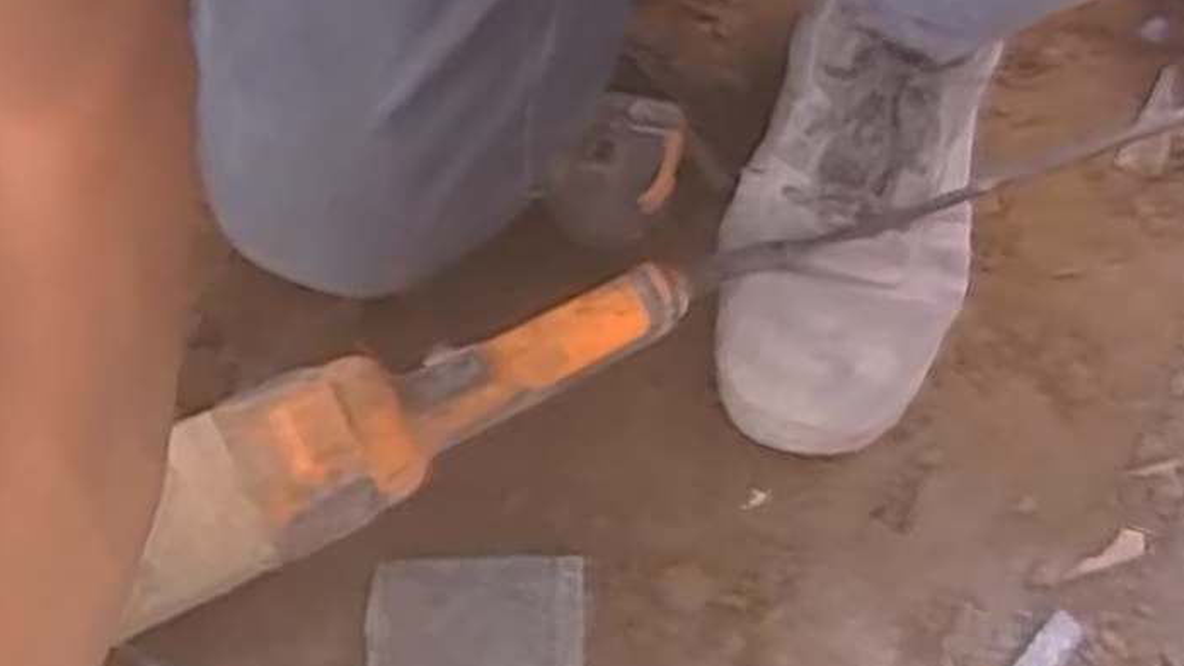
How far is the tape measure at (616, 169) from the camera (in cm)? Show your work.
Edge pixels: (668, 100), (574, 239)
Real span ≈ 8.1 cm
Span in the image = √((668 − 574)² + (239 − 100)²) = 168 px
Focal length ≈ 1350 px
Distance = focal length × real span / span in the image = 1350 × 8.1 / 168 = 65.1 cm
